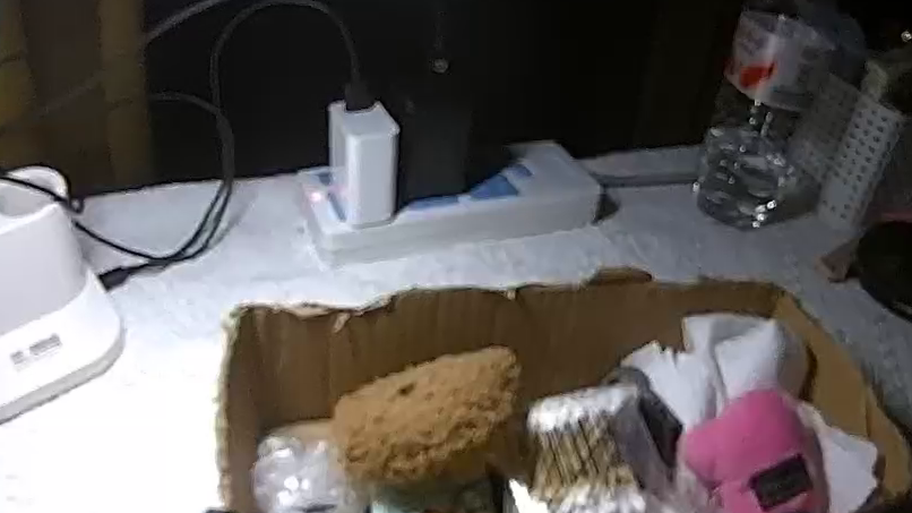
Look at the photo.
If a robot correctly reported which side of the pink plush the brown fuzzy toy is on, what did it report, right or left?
left
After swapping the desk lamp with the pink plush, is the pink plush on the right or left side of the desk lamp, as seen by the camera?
left
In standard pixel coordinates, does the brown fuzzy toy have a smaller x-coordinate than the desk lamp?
no
